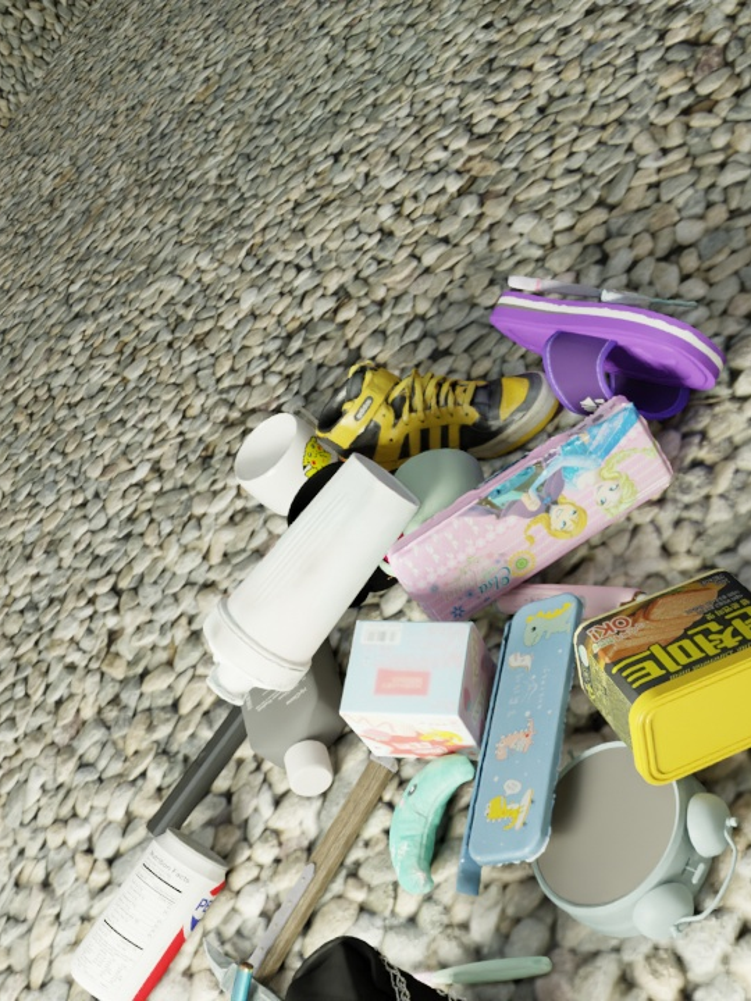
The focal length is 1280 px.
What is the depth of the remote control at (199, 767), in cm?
116.9
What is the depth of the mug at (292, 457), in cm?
133.6
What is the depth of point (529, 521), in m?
0.997
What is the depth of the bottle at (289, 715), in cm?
111.4
